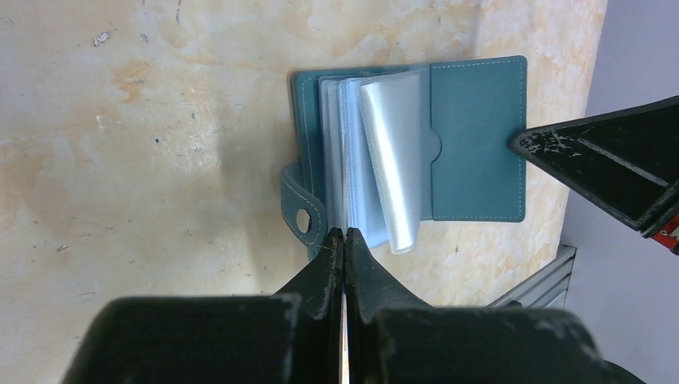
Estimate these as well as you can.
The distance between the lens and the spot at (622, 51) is 46.5 centimeters.
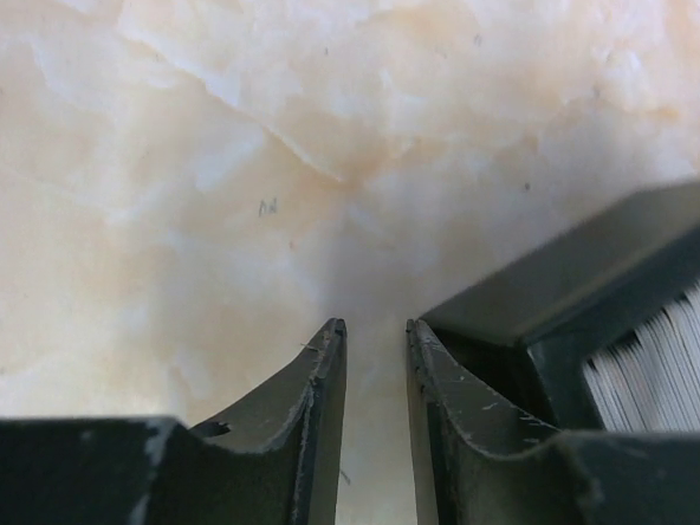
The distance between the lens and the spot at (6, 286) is 13.2 centimeters.
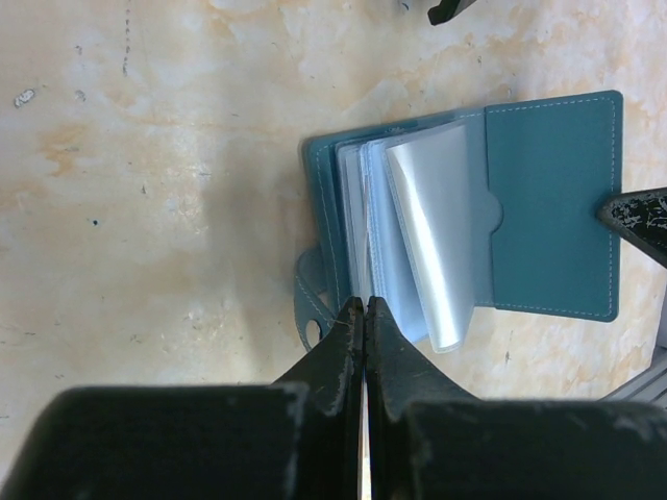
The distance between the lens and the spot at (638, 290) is 39.8 centimeters.
